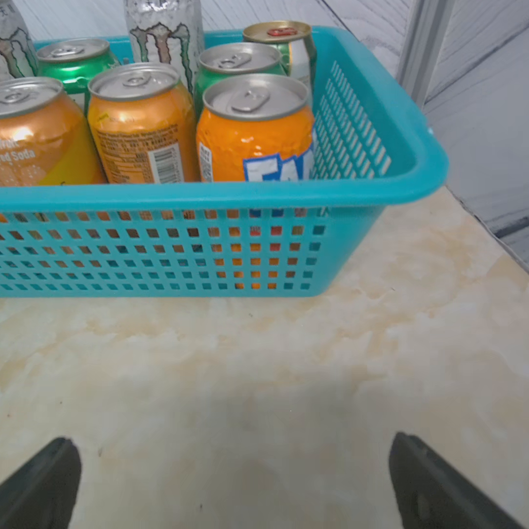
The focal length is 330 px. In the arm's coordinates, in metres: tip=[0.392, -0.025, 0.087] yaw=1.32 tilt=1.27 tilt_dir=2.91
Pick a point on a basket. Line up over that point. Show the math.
Basket: at (234, 237)
Spot straight below the gripper: (247, 504)
Error right in the picture ≈ -0.003 m
Error up in the picture ≈ 0.096 m
Picture right, in the arm's axes = (cos(yaw), sin(yaw)) = (cos(1.32), sin(1.32)) = (0.248, 0.969)
Picture up, in the arm's axes = (-sin(yaw), cos(yaw)) = (-0.969, 0.248)
Move = error right * picture right + error up * picture up = -0.003 * (0.248, 0.969) + 0.096 * (-0.969, 0.248) = (-0.094, 0.021) m
Target = tip + move = (0.392, -0.025) + (-0.094, 0.021) = (0.298, -0.004) m
Distance to move = sqrt((-0.094)^2 + 0.021^2) = 0.096 m
Lined up to begin with (within 0.02 m)? 0.096 >= 0.02, so no
